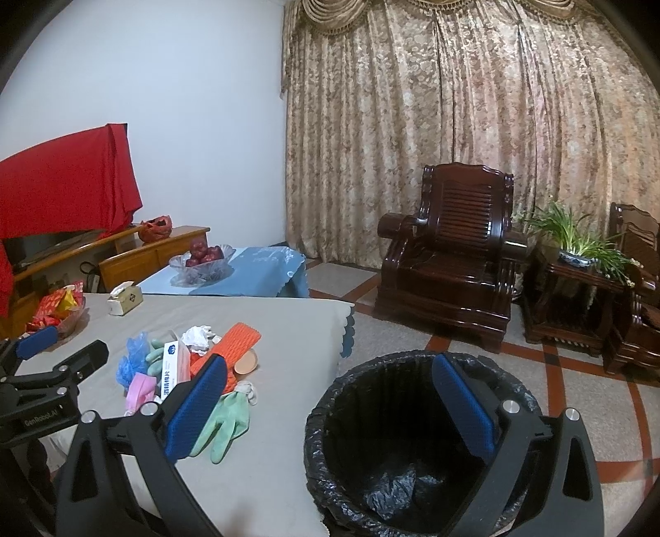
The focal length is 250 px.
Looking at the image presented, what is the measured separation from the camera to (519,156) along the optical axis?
1327mm

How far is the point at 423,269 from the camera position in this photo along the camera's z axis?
1.33 m

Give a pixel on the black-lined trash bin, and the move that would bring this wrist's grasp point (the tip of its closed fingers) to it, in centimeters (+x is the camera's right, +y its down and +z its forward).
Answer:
(412,454), offset (16.8, 31.8, 28.5)

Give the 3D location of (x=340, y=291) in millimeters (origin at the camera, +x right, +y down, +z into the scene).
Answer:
(76, 75, 1949)

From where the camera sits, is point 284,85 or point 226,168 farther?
point 284,85

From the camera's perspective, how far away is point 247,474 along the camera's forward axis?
0.780 feet

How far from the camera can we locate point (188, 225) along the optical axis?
5.866ft

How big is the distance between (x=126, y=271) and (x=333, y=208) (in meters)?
1.91

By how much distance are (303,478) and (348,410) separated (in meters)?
0.14

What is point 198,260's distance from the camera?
2.726 feet

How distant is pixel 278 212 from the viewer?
8.790 feet

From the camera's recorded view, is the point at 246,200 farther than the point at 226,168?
Yes

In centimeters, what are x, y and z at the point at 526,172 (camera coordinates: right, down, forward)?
(145.6, -81.5, 133.6)

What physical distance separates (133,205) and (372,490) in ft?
5.70

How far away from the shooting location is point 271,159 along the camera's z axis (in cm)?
242.6

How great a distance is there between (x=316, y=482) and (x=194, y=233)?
1.68 m

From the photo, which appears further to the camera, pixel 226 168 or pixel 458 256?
pixel 226 168

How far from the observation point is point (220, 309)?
0.65 m

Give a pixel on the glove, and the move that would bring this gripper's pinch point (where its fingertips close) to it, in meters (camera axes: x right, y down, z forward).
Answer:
(222, 425), offset (-0.149, 0.161, 0.157)
